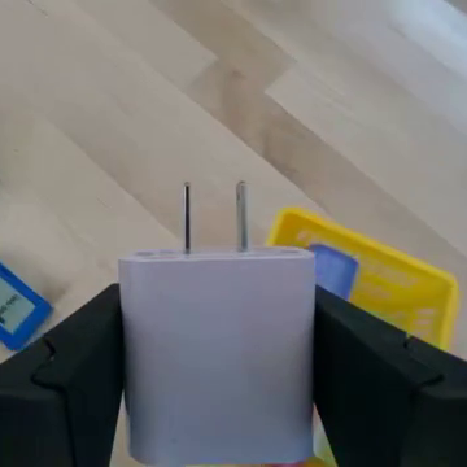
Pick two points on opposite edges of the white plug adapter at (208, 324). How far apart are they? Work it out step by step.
True size: about 3.8 cm
Opposite edges: (123, 324), (311, 324)
Size in pixels = 311 - 123 = 188 px
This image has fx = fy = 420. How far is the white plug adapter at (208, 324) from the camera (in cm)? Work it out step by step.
Distance from the camera = focal length * true size / size in pixels = 420 * 3.8 / 188 = 8.5 cm
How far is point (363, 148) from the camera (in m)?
0.33
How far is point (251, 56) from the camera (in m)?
0.35
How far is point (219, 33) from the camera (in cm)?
35.6
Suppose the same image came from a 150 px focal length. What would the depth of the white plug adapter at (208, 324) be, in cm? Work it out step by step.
Distance from the camera = focal length * true size / size in pixels = 150 * 3.8 / 188 = 3.0 cm
